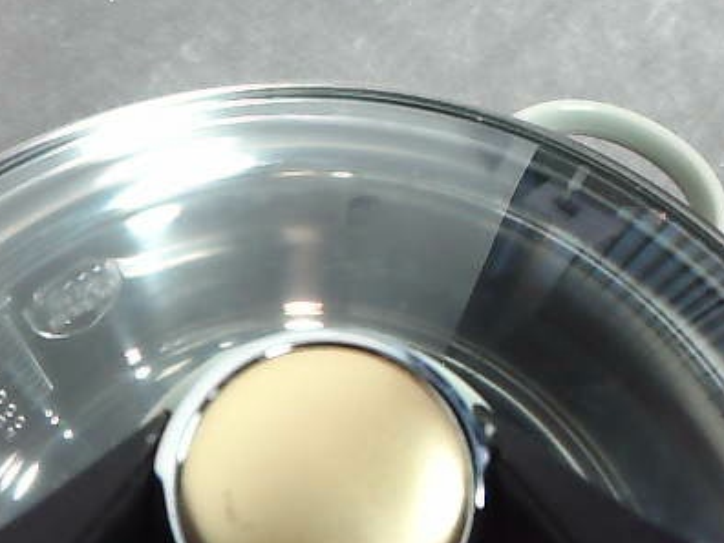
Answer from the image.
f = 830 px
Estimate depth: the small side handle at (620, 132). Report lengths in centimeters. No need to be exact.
25
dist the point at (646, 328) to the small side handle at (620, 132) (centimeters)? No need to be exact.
7
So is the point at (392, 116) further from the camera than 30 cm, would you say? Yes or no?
No.
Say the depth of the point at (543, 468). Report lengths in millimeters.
109
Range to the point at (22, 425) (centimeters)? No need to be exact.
20
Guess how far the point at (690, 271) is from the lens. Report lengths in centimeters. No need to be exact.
20
